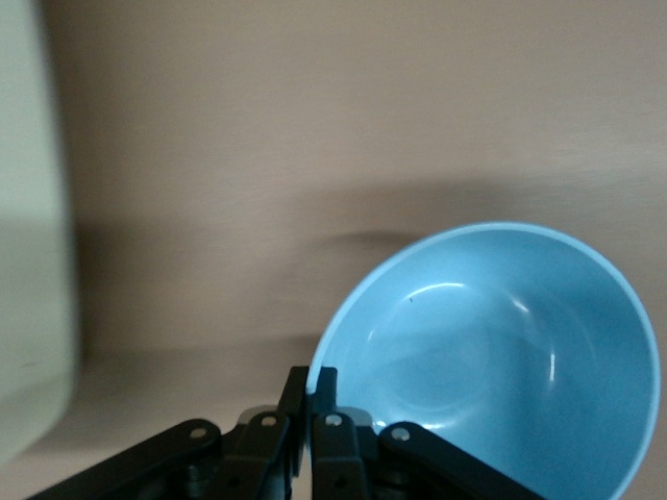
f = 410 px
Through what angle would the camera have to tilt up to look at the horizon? 84°
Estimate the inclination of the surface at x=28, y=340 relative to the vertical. 1°
